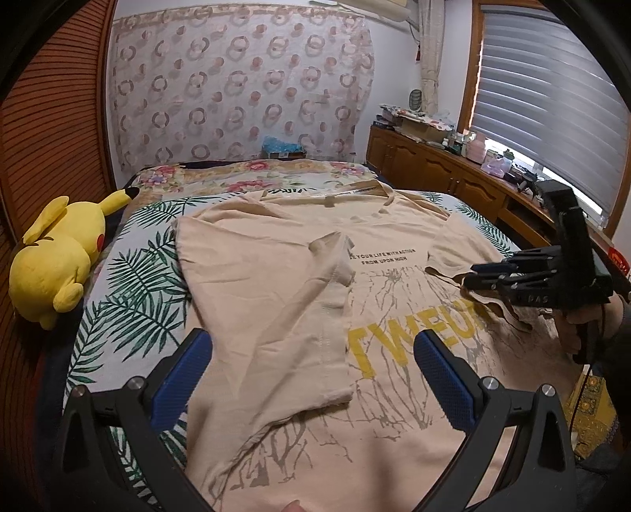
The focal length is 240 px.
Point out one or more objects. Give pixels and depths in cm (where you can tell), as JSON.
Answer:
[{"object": "beige T-shirt", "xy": [394, 236], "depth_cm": 31.7}, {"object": "cabinet", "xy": [434, 169], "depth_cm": 149.1}, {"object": "yellow plush toy", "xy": [55, 252]}, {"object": "leaf-patterned bed cover", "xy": [130, 284], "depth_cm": 20.1}]

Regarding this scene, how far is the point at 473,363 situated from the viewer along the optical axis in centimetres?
16.6

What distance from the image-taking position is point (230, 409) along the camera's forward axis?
124 millimetres

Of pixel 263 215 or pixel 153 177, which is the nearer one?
pixel 263 215

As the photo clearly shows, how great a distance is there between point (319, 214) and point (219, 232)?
0.142 meters

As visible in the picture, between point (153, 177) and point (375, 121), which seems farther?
point (375, 121)

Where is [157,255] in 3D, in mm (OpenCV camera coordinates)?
(-182, -7, 240)

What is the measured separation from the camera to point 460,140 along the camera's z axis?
1.488m

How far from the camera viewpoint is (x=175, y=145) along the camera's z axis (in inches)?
62.92

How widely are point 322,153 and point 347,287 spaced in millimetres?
2108

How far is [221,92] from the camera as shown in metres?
1.478

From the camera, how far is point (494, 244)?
0.356 meters

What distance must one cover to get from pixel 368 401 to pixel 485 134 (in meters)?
2.138

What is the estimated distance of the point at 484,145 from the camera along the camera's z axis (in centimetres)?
127.7

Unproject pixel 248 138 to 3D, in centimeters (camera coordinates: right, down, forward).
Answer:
(-54.7, -103.5, 180.3)

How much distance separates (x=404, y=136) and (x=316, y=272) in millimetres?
1948

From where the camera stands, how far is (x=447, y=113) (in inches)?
63.04

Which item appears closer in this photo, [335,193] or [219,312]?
[219,312]
